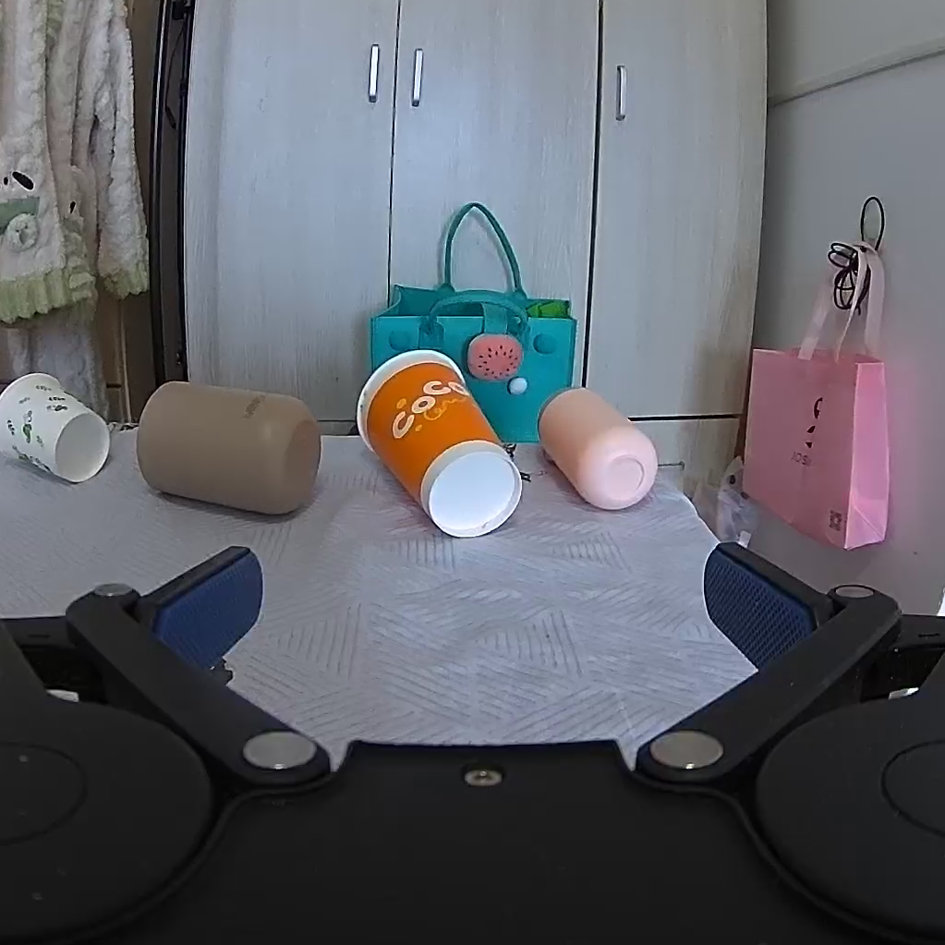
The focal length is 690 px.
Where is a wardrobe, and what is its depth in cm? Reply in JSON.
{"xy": [505, 0], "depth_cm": 104.6}
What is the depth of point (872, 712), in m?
0.054
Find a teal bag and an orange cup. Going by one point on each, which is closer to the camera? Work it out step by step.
Teal bag: at (515, 400), depth ~ 101.9 cm
Orange cup: at (423, 421), depth ~ 43.2 cm
Depths: 43.2 < 101.9
Closer: orange cup
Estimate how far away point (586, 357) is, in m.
1.241
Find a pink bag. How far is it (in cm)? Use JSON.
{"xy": [818, 408], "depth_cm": 93.8}
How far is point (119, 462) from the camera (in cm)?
47.6
